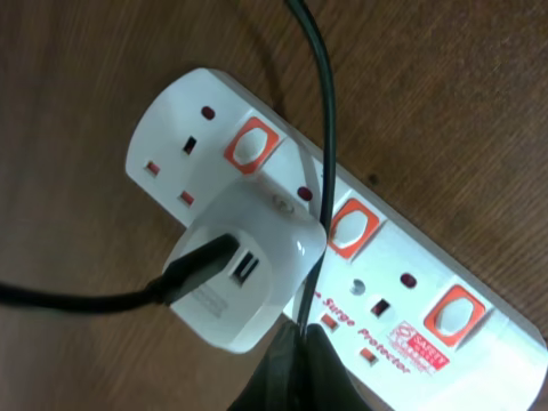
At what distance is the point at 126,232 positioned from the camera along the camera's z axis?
236 mm

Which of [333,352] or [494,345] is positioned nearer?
[333,352]

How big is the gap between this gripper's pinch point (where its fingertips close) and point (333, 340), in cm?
7.7

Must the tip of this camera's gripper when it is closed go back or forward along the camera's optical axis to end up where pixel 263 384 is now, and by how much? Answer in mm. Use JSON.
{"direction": "back", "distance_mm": 32}

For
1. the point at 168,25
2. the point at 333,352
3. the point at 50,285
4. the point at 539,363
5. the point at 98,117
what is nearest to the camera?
the point at 333,352

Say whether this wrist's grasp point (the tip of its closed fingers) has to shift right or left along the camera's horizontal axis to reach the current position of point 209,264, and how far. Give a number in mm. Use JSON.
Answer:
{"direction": "left", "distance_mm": 28}

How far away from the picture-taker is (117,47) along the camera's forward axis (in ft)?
0.67

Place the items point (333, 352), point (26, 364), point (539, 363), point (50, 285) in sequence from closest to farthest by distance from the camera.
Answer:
point (333, 352)
point (539, 363)
point (50, 285)
point (26, 364)

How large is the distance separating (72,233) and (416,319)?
221mm

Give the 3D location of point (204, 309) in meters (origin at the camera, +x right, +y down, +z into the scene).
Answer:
(-0.026, 0.040, 0.145)

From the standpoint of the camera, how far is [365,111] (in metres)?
0.16

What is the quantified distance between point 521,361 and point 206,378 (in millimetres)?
179

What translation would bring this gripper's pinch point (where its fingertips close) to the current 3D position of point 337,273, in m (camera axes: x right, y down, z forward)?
(0.019, -0.006, 0.059)

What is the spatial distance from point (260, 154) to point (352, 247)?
0.05 meters

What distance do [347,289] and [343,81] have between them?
9.0 cm

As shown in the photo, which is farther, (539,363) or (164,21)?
(164,21)

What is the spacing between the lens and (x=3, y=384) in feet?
1.11

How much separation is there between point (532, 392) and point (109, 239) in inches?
9.33

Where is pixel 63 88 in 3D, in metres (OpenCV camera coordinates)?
(-0.123, -0.069, 0.228)

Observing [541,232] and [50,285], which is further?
[50,285]

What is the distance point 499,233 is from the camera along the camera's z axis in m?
0.15

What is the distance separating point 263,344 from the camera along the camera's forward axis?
213 mm

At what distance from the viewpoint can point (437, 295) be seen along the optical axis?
0.14m

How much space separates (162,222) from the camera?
0.22 metres

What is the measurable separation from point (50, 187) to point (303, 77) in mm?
186

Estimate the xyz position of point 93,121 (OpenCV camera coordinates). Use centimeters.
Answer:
(-10.5, -4.9, 22.5)

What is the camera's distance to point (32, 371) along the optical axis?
315 millimetres
